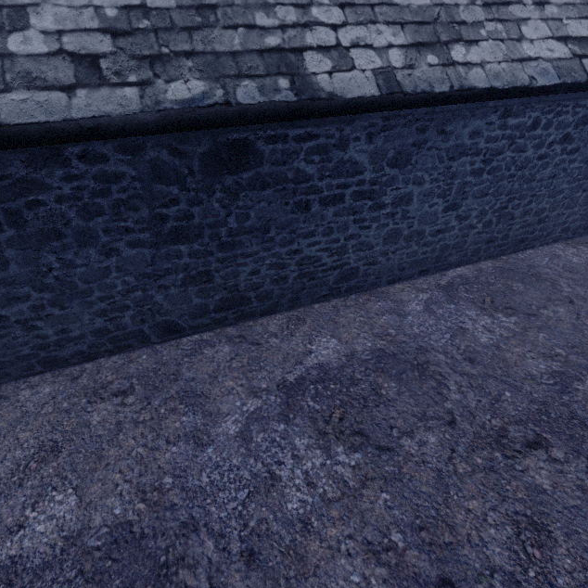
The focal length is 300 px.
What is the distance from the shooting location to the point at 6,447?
3.25 m

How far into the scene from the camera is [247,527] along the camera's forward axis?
8.52 ft

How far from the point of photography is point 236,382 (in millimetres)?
3802

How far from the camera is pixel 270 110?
300 centimetres

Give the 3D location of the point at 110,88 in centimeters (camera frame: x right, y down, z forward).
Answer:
(-167, -187, 269)

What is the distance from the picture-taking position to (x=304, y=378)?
150 inches

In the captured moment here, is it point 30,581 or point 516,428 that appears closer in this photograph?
point 30,581

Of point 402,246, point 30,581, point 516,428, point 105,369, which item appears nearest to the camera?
point 30,581

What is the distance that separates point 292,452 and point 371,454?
807 millimetres

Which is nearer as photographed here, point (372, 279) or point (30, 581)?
point (30, 581)

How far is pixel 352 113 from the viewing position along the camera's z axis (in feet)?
10.8

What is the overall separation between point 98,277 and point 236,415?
2.33 meters

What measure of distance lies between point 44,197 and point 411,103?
160 inches

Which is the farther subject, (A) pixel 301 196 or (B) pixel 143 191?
(A) pixel 301 196

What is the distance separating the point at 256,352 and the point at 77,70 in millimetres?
3521

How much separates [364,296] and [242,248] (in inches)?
90.4

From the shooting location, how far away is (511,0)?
404 centimetres

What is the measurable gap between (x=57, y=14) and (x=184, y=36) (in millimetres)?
1117

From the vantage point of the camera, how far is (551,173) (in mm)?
5076

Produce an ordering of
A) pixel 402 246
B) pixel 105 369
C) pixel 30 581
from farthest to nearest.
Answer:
pixel 402 246
pixel 105 369
pixel 30 581

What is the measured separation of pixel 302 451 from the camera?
10.1ft

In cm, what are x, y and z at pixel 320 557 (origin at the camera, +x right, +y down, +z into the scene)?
(21, 215, 241)

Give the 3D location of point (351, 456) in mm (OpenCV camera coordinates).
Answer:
(579, 1659, 3025)
